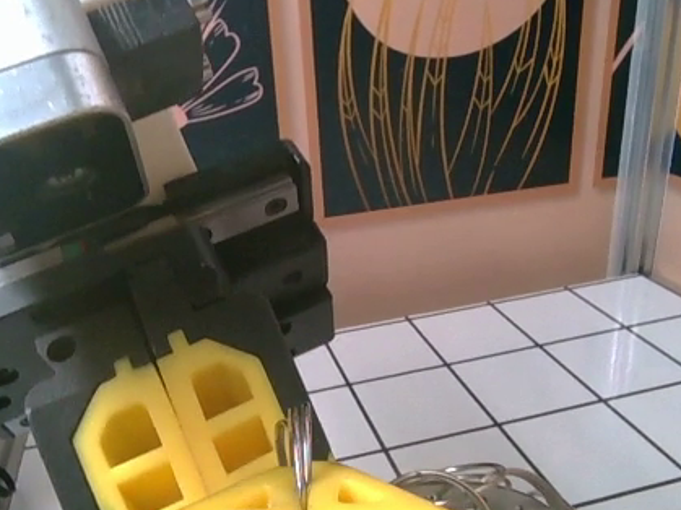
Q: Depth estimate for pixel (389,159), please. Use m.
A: It's 0.72 m away.
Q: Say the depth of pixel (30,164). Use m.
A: Depth: 0.09 m.
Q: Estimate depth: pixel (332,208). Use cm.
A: Looks like 72 cm.
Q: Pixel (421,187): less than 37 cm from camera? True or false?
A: false
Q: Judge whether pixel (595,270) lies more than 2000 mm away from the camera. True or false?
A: false
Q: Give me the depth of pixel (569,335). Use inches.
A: Its depth is about 27 in.
